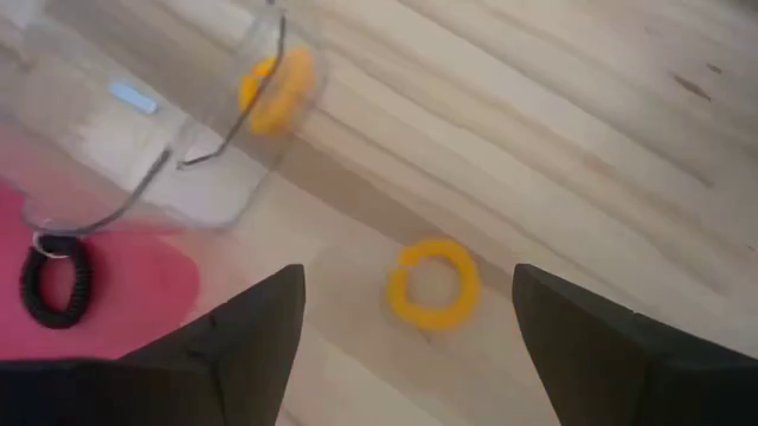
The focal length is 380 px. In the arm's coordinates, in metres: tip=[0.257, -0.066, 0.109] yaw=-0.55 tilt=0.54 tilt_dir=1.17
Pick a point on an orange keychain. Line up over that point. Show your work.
Orange keychain: pixel (432, 282)
Spot straight below the gripper: (412, 280)
Gap right in the image ~ 0.012 m
Gap up in the image ~ -0.001 m
Image right, in the arm's axes = (cos(yaw), sin(yaw)) = (cos(-0.55), sin(-0.55)) = (0.853, -0.523)
Image up, in the arm's axes = (-sin(yaw), cos(yaw)) = (0.523, 0.853)
Move = gap right * image right + gap up * image up = 0.012 * (0.853, -0.523) + (-0.001) * (0.523, 0.853) = (0.010, -0.007) m
Goal = tip + move = (0.257, -0.066) + (0.010, -0.007) = (0.267, -0.073) m
Length of the move = sqrt(0.010**2 + (-0.007)**2) = 0.012 m
Lined up already (within 0.02 m)? 0.012 < 0.02, so yes
